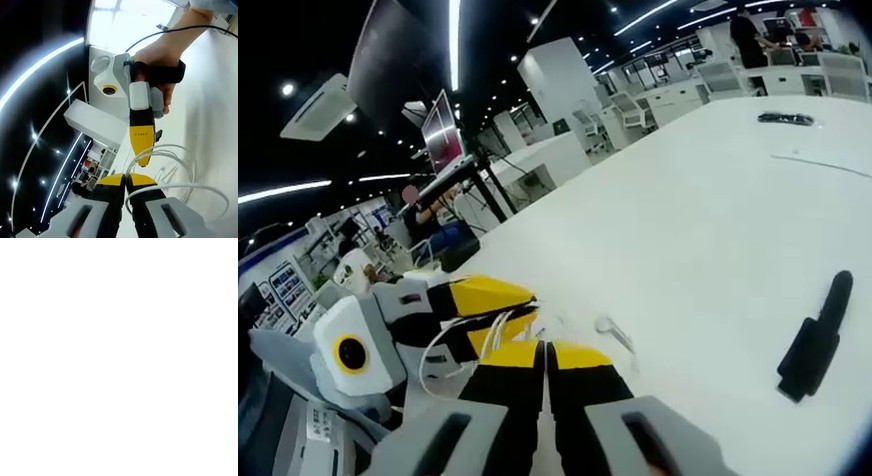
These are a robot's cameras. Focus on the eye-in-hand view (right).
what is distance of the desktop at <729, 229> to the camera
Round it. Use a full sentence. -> The range from the camera to the desktop at <729, 229> is 19 centimeters.
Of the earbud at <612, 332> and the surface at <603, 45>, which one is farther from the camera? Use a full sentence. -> Given the surface at <603, 45> and the earbud at <612, 332>, the farther one from the lens is the surface at <603, 45>.
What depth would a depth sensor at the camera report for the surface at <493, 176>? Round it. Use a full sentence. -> The depth of the surface at <493, 176> is 161 centimeters.
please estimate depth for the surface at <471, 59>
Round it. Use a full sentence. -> The surface at <471, 59> has a depth from the camera of 325 centimeters.
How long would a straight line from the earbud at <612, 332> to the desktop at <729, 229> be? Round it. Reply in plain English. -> Straight-line distance, the earbud at <612, 332> to the desktop at <729, 229>: 15 centimeters.
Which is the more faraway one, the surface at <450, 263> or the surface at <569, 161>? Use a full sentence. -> Depth comparison of the surface at <450, 263> and the surface at <569, 161>: the farther is the surface at <569, 161>.
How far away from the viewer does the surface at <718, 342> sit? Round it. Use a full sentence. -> The depth of the surface at <718, 342> is 12 centimeters.
